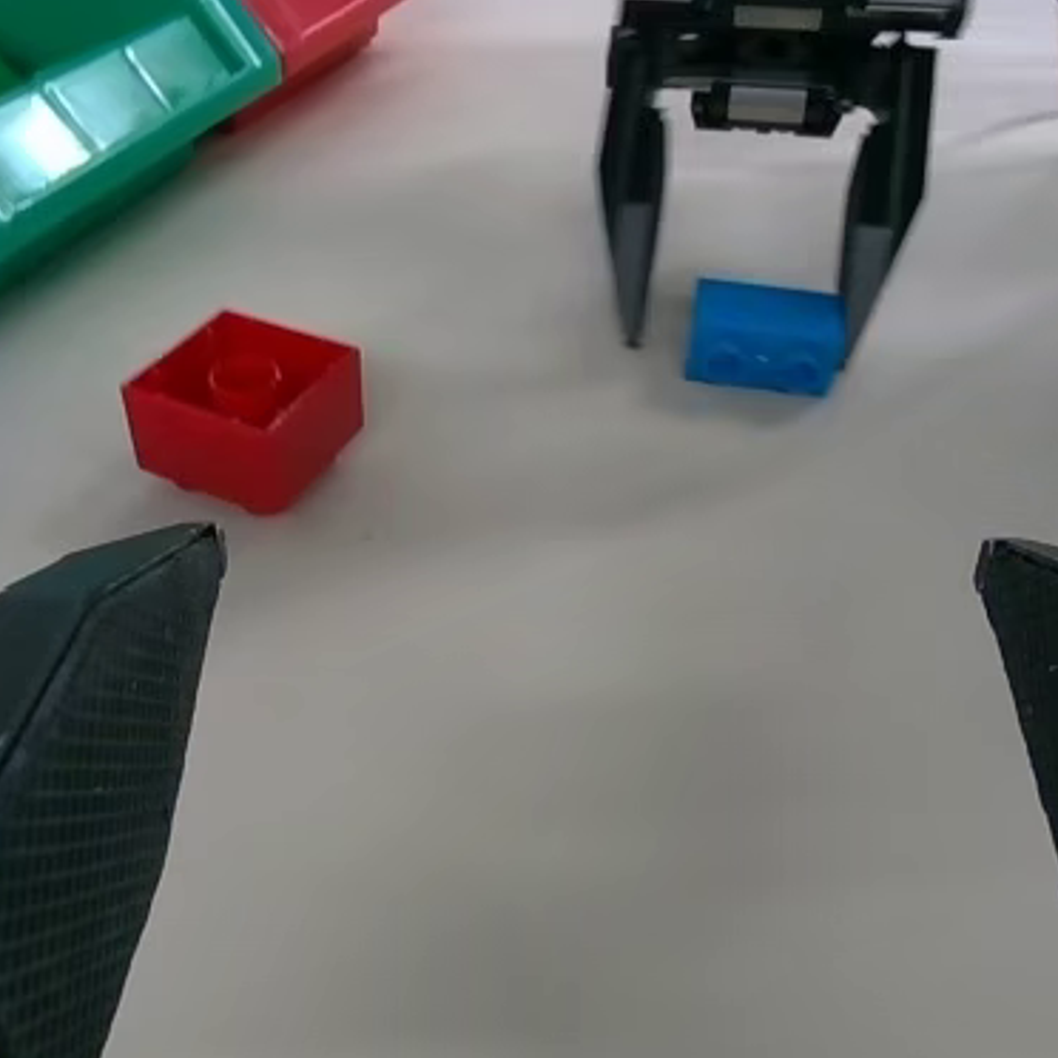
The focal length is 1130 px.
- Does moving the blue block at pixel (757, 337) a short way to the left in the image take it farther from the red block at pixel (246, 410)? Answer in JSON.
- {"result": "no"}
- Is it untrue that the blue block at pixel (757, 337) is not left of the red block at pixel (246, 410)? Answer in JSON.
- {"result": "no"}
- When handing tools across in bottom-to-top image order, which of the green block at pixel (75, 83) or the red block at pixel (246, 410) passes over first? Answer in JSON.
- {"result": "the red block"}
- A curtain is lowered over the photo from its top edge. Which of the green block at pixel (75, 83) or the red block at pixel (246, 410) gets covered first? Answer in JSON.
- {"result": "the green block"}
